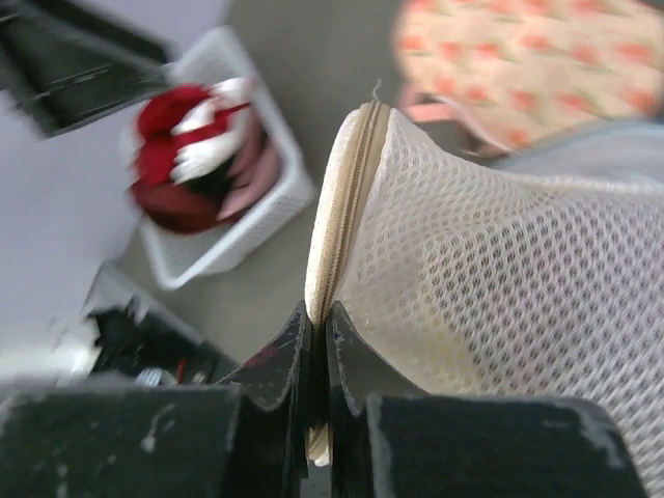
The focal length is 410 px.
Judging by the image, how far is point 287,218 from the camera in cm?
57.6

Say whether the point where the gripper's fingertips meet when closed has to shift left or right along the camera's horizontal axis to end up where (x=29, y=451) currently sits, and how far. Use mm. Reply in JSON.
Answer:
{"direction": "left", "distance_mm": 19}

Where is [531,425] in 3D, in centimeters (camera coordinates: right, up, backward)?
(1.6, -1.4, -3.2)

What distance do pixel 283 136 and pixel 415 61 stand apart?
0.191 metres

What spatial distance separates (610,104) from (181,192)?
522 millimetres

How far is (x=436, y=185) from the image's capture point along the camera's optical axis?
7.20 inches

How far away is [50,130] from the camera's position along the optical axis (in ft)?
0.813

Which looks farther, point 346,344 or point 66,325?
point 66,325

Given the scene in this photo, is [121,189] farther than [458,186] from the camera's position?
Yes

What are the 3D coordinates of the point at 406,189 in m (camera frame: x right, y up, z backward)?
(0.032, 0.027, -0.175)

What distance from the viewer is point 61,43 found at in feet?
0.768

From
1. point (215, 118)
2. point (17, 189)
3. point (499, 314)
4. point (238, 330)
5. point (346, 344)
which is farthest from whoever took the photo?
point (17, 189)

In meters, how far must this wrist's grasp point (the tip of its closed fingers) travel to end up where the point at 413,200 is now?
0.064

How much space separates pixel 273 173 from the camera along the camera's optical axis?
22.04 inches

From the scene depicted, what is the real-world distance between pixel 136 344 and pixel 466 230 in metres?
0.522

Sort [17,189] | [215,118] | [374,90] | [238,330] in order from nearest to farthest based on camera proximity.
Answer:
[215,118] → [374,90] → [238,330] → [17,189]

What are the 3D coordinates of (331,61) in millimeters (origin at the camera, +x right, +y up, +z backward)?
(-1, 294, -622)

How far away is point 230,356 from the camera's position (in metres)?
0.609

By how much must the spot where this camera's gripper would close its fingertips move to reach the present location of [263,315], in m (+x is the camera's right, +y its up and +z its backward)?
(-0.096, -0.072, -0.442)

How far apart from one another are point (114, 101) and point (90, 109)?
0.015 m

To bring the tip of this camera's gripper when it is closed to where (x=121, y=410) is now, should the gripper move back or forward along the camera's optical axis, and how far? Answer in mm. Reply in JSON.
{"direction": "back", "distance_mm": 117}

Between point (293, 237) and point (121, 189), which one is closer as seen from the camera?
point (293, 237)

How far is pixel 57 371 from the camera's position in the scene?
1.649 feet

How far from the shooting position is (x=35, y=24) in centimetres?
22.5

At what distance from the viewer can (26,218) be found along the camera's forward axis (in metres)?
0.715

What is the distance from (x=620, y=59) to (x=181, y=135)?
1.615 ft

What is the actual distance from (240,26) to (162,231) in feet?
1.442
